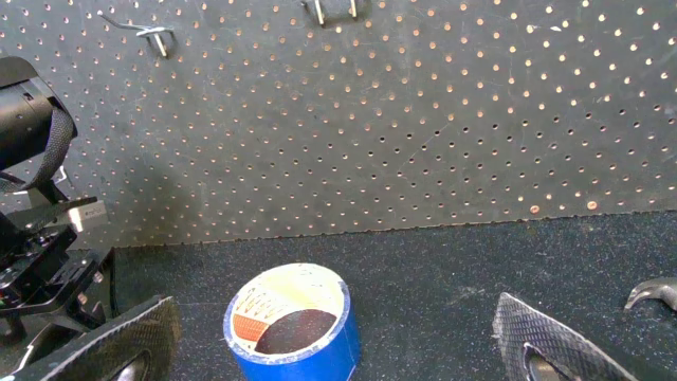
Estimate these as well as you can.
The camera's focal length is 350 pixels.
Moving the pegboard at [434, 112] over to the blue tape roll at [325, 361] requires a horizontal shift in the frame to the left.
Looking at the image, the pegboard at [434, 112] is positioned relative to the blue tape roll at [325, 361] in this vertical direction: up.
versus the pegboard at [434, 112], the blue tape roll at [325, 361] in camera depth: closer
